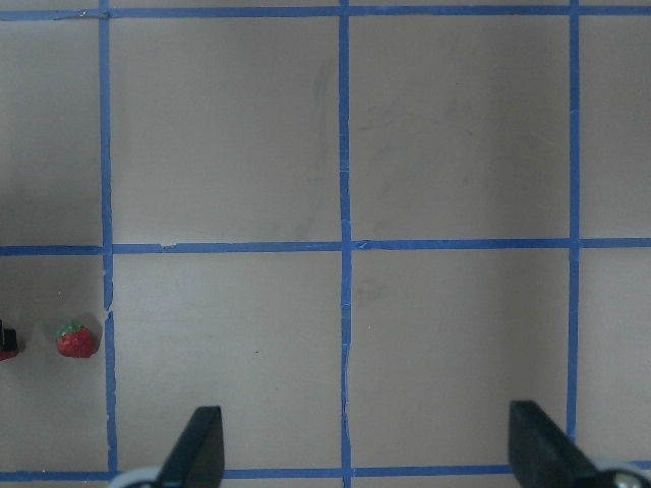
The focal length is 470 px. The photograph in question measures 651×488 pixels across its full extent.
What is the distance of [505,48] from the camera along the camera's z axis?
1.582 feet

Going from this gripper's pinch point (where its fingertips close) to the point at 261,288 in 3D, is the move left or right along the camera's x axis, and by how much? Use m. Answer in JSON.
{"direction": "left", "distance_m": 0.079}

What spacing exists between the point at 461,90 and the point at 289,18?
190 millimetres

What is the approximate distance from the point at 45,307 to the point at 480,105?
1.622ft

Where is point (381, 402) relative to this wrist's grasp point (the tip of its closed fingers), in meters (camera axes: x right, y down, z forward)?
(0.046, 0.107, 0.335)

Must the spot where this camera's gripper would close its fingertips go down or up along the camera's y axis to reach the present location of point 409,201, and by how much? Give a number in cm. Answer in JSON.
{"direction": "up", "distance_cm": 10.3}

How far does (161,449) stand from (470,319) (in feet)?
1.153

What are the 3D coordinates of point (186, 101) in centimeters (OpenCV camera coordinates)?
(-14.2, -14.7, 47.9)

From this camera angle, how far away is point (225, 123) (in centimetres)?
48.1

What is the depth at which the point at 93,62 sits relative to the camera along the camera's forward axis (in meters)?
0.476

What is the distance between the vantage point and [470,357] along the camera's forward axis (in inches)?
19.51

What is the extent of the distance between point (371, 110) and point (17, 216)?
37.8cm

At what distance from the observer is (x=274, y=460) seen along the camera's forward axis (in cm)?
49.6

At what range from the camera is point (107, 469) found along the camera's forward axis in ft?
1.617

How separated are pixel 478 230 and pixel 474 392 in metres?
0.171

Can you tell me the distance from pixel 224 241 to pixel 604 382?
0.427 m

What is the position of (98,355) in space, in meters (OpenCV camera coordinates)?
(-0.237, 0.114, 0.488)

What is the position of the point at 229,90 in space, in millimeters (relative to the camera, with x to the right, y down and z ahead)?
(-99, -158, 480)

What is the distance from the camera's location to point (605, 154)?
0.488 m

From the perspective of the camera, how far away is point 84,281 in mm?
485

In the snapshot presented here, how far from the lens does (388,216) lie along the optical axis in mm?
488

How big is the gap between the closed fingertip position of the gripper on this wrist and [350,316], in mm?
332
